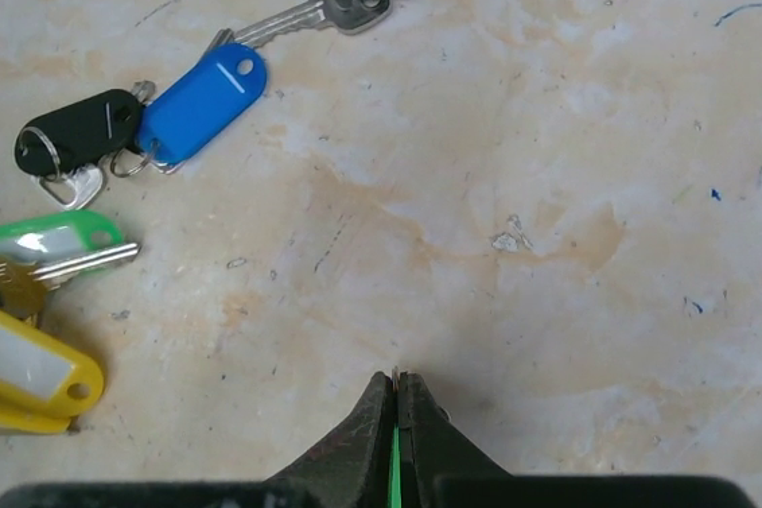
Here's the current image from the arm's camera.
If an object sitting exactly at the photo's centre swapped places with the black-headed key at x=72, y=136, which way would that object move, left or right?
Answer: left
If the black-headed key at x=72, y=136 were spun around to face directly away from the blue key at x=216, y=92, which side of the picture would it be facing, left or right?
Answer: left
